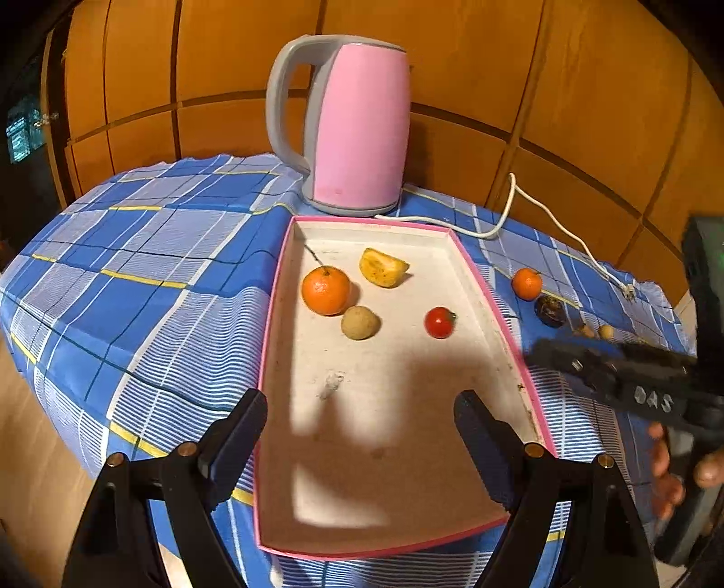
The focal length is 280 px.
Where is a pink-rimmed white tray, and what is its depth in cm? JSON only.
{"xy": [403, 347], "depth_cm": 22.0}
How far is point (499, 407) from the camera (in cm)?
19.0
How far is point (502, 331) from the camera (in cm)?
21.3
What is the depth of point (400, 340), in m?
0.223
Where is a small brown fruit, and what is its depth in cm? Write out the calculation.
Position in the image: (359, 322)
Opposite edges: (346, 310), (372, 336)
Span in pixels = √((372 − 346)² + (336 − 310)²) = 37 px
Real span ≈ 2.8 cm
Distance from the camera = focal length × real span / span in pixels = 280 × 2.8 / 37 = 21.2 cm
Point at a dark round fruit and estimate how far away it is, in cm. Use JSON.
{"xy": [550, 311], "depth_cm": 26.6}
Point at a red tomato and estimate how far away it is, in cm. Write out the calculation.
Position in the image: (439, 322)
Opposite edges: (432, 337), (447, 308)
Span in pixels = √((447 − 432)² + (337 − 308)²) = 33 px
Real span ≈ 2.6 cm
Distance from the camera = focal length × real span / span in pixels = 280 × 2.6 / 33 = 22.1 cm
